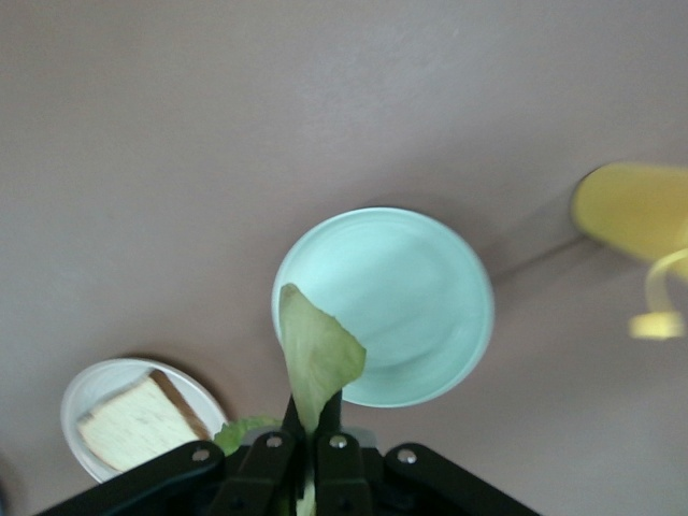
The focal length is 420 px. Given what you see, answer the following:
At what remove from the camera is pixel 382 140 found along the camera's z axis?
36.0cm

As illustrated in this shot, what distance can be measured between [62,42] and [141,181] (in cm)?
13.4

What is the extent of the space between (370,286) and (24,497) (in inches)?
21.92

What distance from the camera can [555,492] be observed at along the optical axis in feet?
1.47

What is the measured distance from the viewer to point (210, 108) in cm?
36.9

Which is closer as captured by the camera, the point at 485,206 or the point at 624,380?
the point at 485,206

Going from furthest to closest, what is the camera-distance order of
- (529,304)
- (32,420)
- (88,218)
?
(32,420) → (88,218) → (529,304)

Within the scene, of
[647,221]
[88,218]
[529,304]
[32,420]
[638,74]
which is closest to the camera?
[647,221]

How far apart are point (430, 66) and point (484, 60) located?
0.04 metres

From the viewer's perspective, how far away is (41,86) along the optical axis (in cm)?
38.1

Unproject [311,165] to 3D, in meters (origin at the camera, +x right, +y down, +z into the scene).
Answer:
(-0.032, -0.085, 0.373)

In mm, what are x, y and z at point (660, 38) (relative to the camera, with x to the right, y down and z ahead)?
(237, -168, 312)

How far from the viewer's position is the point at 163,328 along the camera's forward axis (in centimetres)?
44.5

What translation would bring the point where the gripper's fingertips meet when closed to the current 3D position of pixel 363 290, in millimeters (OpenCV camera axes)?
(27, -31, 232)

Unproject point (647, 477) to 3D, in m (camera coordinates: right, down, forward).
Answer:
(0.313, 0.227, 0.429)

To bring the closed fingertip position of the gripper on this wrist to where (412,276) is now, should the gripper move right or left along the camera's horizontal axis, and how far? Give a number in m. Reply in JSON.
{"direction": "right", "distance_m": 0.071}

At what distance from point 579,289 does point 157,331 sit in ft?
1.40

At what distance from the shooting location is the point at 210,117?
372 mm

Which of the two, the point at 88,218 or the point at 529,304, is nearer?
the point at 529,304

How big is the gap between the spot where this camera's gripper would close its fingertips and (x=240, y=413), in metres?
0.34

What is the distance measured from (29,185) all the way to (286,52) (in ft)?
0.96

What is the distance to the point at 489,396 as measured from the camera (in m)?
0.42

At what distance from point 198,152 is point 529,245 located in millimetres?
313

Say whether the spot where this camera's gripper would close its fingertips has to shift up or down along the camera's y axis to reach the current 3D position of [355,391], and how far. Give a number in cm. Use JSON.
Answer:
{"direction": "down", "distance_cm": 7.2}

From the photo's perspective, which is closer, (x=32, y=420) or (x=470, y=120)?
(x=470, y=120)

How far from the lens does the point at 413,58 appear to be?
0.34 meters

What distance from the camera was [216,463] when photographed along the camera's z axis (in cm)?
10.9
